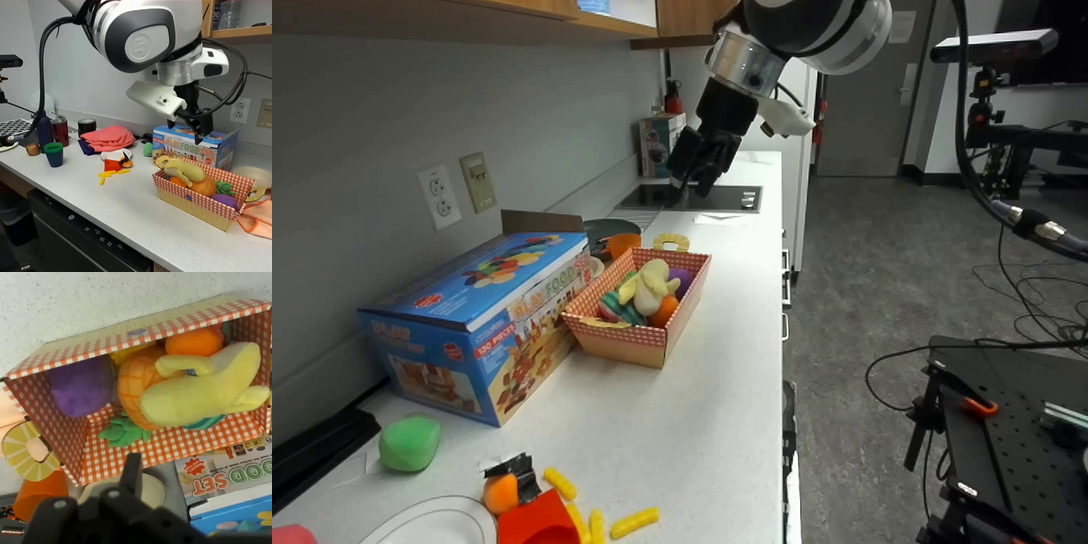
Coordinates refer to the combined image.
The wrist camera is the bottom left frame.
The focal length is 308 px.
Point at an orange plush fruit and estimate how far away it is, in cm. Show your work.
Location: (193, 343)
Endpoints: (165, 349), (223, 338)
Apparent size = sqrt((223 - 165)^2 + (349 - 338)^2) = 59 px
Real size: about 6.0 cm
Depth = focal length * real size / apparent size = 308 * 6.0 / 59 = 31.3 cm
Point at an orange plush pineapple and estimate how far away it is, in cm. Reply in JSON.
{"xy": [134, 384], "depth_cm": 32.8}
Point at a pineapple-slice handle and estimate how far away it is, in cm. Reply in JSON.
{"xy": [17, 453], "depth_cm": 32.8}
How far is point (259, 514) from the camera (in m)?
0.382
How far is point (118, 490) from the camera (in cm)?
11.8
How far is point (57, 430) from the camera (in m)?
0.369
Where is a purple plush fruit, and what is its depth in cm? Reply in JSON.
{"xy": [82, 385], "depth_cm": 33.1}
